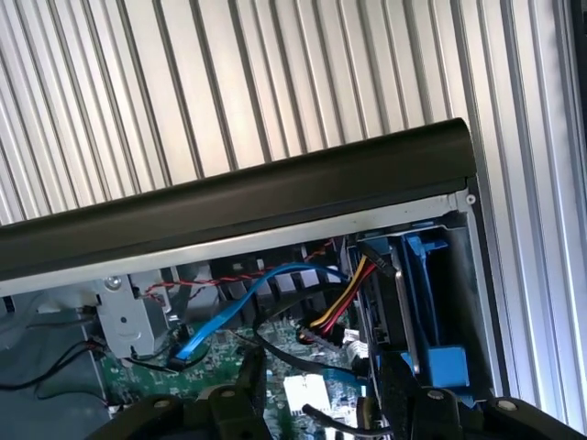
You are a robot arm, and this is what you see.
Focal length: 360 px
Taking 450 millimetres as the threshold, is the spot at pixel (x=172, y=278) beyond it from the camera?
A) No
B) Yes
A
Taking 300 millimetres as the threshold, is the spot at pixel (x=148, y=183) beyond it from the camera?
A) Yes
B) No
A
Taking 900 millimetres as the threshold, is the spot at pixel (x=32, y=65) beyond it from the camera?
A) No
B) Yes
A
